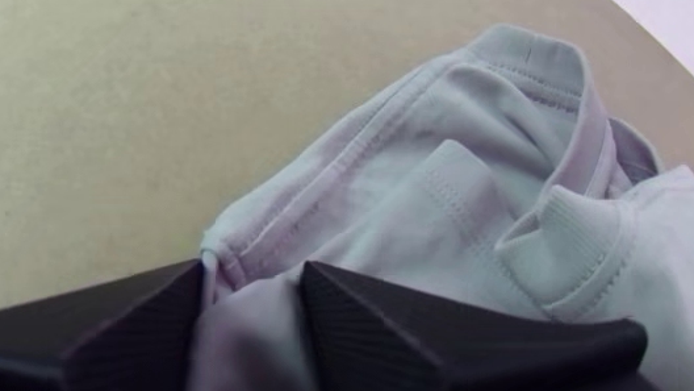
**Question:** Kindly provide the distance between the surface at [394, 49] and the surface at [567, 229]. [centimetres]
**Answer:** Estimated: 10.5 cm.

**Question:** What depth would a depth sensor at the camera report for the surface at [394, 49]? [centimetres]
**Answer:** It's about 18.6 cm away.

**Question:** Give me the range from the camera to the surface at [433, 87]. [centimetres]
**Answer:** The surface at [433, 87] sits about 15.3 cm away.

**Question:** Compute the depth of the surface at [501, 277] in camera coordinates. [centimetres]
**Answer:** I'd estimate 12.8 cm.

**Question:** how much deeper in the frame is the surface at [267, 129] than the surface at [250, 278]
[centimetres]
**Answer:** Around 3.5 cm deeper.

